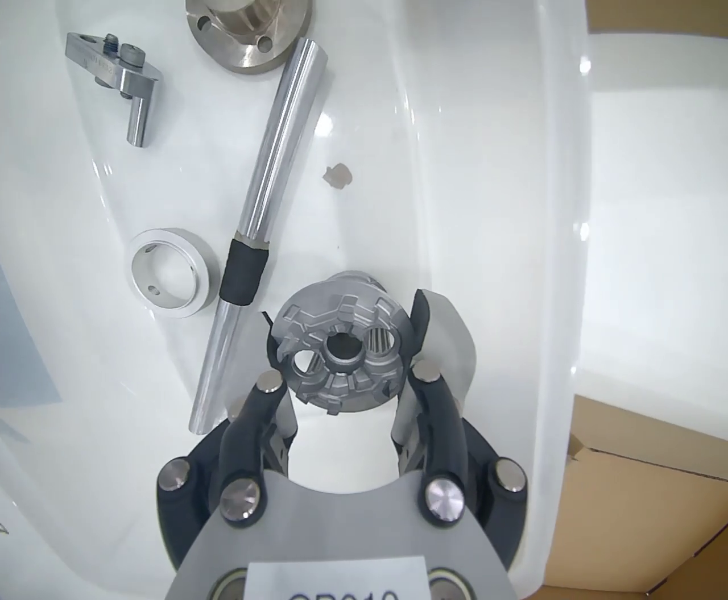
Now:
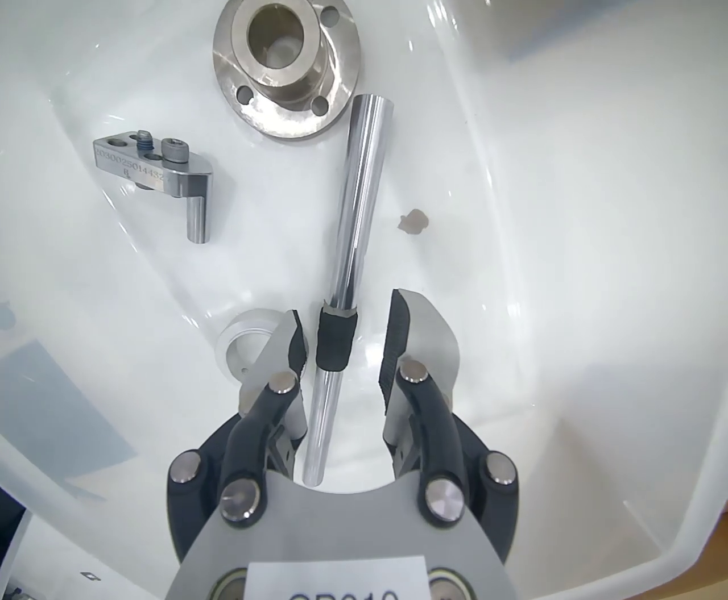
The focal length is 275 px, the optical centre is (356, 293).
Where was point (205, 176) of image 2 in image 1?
[151, 81]
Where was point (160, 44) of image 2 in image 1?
out of view
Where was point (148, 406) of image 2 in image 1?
[57, 304]
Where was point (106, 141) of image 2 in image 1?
[79, 35]
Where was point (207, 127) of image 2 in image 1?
[169, 46]
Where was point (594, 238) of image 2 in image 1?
[504, 228]
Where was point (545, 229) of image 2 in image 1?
[457, 208]
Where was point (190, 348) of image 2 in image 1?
[108, 252]
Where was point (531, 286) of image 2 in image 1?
[439, 264]
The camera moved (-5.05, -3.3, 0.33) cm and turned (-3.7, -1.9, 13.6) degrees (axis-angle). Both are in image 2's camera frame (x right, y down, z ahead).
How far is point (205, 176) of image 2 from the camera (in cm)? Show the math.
In image 1: (151, 81)
Lens distortion: too large to triangulate
Depth ≈ 11.5 cm
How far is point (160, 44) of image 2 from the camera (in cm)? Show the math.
In image 1: out of view, so can't triangulate
Depth ≈ 10.5 cm
